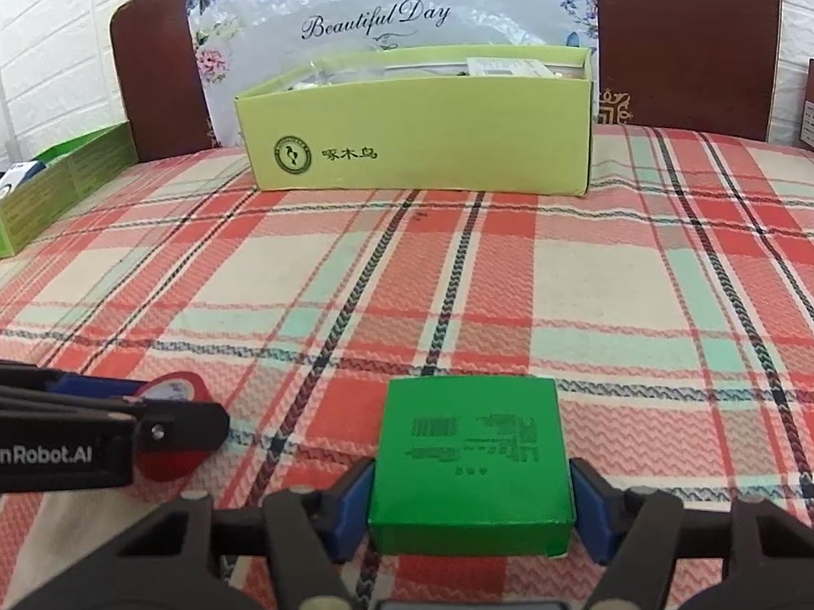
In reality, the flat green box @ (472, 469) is 5 cm wide.
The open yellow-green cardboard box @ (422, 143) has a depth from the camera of 33 cm.
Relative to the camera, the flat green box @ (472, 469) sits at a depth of 13 cm.
